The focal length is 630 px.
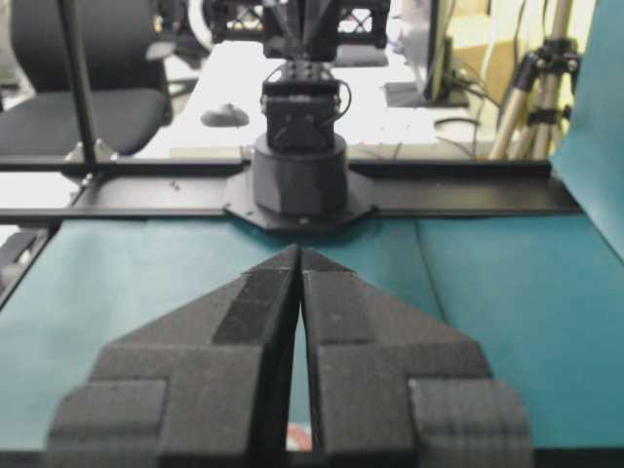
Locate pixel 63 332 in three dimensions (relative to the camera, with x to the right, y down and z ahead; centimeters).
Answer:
(-23.4, 8.6, 60.8)

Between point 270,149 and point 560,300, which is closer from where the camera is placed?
point 560,300

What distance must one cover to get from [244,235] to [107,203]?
20.1cm

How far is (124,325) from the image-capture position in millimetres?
623

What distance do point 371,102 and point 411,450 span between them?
4.782ft

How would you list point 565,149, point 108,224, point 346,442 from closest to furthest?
point 346,442, point 108,224, point 565,149

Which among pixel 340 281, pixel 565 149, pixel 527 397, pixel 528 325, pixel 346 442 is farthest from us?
pixel 565 149

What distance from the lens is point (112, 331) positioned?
61.4cm

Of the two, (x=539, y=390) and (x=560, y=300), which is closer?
(x=539, y=390)

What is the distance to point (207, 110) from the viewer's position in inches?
51.82

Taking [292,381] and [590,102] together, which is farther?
[590,102]

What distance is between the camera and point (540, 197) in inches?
35.22

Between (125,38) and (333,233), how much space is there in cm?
156.0

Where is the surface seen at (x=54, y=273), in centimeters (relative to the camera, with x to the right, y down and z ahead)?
(-28.0, 3.3, 69.9)

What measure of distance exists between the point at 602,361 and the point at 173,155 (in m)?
0.787

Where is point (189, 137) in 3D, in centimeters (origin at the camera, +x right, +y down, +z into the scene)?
(-22.3, -19.9, 119.1)

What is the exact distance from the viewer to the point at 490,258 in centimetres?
74.7

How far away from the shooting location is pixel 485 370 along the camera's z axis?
8.0 cm

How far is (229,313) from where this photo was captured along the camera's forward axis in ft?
0.343

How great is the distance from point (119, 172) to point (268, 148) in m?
0.281

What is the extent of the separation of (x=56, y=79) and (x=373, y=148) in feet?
4.383

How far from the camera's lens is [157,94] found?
2.186m

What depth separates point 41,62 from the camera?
2.057 metres
